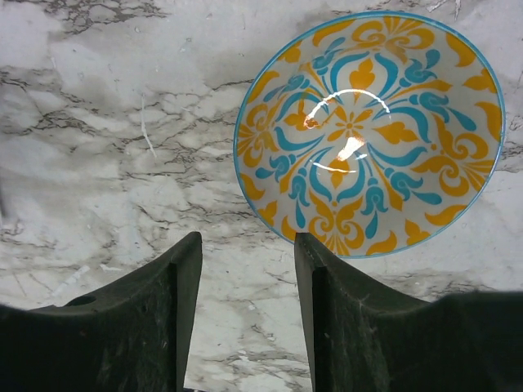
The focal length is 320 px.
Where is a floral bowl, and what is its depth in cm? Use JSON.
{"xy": [369, 132], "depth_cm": 18.4}
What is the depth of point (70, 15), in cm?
18.0
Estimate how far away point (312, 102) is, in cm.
17.7
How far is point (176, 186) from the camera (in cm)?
23.1
